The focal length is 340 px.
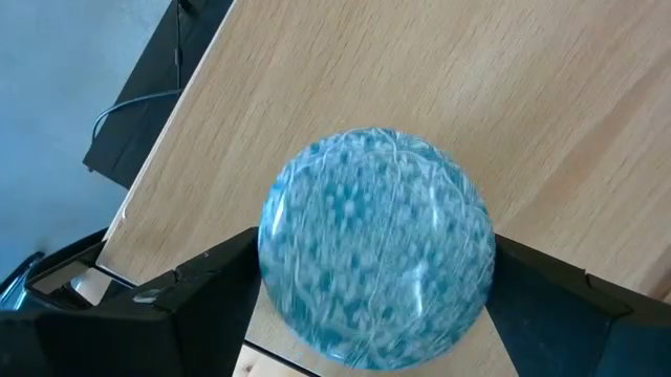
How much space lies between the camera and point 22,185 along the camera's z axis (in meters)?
1.06

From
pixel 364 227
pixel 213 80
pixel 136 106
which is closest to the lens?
pixel 364 227

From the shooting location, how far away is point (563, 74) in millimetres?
123

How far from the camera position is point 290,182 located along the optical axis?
0.273 feet

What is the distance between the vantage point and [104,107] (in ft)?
3.40

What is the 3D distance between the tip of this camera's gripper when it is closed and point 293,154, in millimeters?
43

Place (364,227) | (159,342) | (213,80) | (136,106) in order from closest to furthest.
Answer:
1. (159,342)
2. (364,227)
3. (213,80)
4. (136,106)

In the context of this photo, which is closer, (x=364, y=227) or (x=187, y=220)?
(x=364, y=227)

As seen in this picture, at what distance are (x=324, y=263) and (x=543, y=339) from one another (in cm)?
5.2

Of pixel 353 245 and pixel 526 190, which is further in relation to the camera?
pixel 526 190

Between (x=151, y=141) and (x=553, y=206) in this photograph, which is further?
(x=151, y=141)

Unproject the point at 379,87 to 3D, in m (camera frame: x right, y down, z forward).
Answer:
(0.014, -0.036, 0.118)

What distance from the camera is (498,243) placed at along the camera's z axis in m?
0.09

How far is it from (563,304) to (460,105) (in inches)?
2.98

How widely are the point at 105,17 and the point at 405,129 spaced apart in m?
1.23

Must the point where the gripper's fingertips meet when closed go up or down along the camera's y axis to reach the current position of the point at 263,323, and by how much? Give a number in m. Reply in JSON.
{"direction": "down", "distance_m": 0.032}

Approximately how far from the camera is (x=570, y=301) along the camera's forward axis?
2.62 inches

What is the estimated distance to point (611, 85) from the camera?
125 millimetres

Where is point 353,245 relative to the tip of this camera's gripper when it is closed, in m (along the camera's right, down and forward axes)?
(-0.006, -0.006, -0.030)

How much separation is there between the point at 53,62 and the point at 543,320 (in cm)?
135.7

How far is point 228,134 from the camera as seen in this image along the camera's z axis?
0.388 ft

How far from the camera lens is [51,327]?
36 millimetres

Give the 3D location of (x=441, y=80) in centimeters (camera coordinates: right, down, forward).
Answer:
(3.7, -3.9, 11.9)

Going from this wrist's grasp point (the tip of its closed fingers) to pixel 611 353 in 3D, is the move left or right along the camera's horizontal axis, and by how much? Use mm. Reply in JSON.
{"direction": "right", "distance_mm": 37}

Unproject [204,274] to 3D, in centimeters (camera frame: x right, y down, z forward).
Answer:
(-2.9, 1.8, 7.4)

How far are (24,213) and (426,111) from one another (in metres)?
1.42

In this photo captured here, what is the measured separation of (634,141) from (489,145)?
0.195 feet
